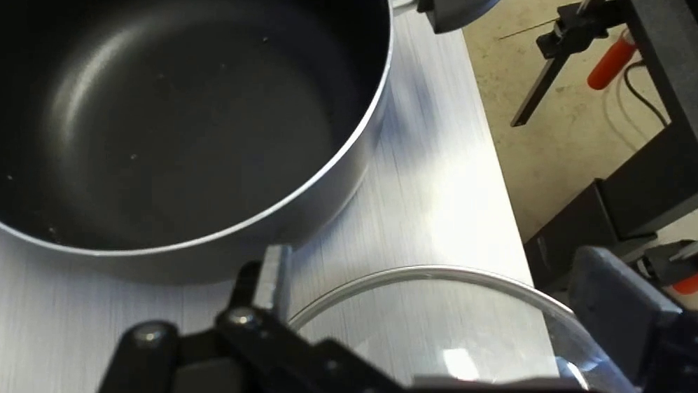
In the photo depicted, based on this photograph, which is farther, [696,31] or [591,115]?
[591,115]

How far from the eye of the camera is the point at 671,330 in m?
0.115

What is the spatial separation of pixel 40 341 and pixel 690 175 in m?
0.541

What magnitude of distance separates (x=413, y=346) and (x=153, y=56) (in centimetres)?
28.3

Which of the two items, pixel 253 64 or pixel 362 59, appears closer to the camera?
pixel 362 59

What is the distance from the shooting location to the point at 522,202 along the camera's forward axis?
1380 mm

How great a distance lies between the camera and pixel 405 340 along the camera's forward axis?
304 mm

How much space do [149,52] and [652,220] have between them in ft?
1.692

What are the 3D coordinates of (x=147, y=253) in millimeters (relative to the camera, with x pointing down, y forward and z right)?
(25, 223, -89)

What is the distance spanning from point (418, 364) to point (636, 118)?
1.431 m

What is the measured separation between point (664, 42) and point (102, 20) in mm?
405

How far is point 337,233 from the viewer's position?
33.2 cm

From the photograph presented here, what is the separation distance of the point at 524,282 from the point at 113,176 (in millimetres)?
282

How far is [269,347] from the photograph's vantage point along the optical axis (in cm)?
10.4

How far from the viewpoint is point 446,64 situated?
37.6cm

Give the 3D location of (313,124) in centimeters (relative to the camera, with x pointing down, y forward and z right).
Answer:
(-5.1, 36.5, -2.5)

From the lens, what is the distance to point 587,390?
0.322 feet

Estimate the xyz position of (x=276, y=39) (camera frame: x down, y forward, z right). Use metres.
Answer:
(-0.118, 0.387, -0.055)

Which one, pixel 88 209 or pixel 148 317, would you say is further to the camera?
pixel 88 209

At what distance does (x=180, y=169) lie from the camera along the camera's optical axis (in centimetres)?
35.6

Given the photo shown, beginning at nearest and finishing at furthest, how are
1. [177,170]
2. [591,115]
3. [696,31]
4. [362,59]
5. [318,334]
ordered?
[318,334], [362,59], [177,170], [696,31], [591,115]

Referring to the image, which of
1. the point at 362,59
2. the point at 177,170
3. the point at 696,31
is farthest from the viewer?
the point at 696,31

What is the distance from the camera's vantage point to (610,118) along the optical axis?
4.831ft
